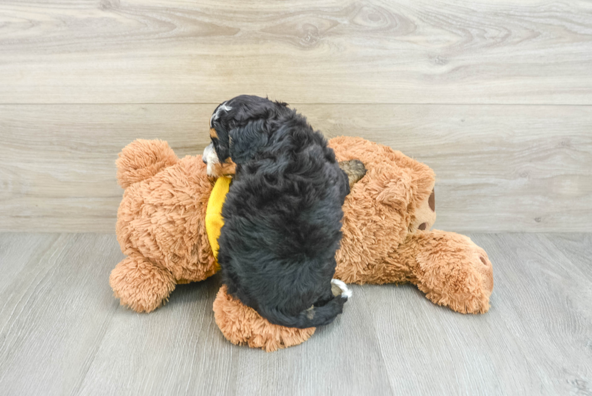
I'd like to know the width of the black puppy at (278, 211).
=> 5.9 in or so.
How much does the brown teddy bear at (360, 254) measure along its longest side?
=> 19.7 in end to end.
Could you tell me the width of the brown teddy bear at (360, 254)?
=> It measures about 11.3 in.
For the brown teddy bear at (360, 254) and the black puppy at (278, 211), whose distance to the camera is larger?
=> The brown teddy bear lies farther out.
Distance between the black puppy at (278, 211) and the brown teddy bear at (360, 254) please
=> It comes to 8.0 in.
